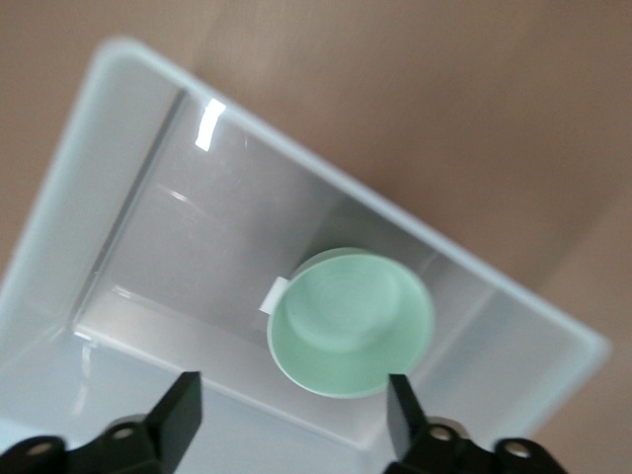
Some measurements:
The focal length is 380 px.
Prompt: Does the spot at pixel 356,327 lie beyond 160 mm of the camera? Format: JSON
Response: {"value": true}

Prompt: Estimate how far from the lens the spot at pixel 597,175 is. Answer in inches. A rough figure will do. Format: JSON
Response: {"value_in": 12}

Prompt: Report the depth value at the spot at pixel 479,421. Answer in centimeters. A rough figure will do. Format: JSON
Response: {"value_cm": 29}

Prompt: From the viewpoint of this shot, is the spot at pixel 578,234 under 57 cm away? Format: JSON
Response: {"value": true}

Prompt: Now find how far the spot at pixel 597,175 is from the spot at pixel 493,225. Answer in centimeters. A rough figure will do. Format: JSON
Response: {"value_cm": 9}

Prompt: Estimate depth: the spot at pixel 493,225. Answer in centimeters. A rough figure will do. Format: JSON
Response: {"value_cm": 31}

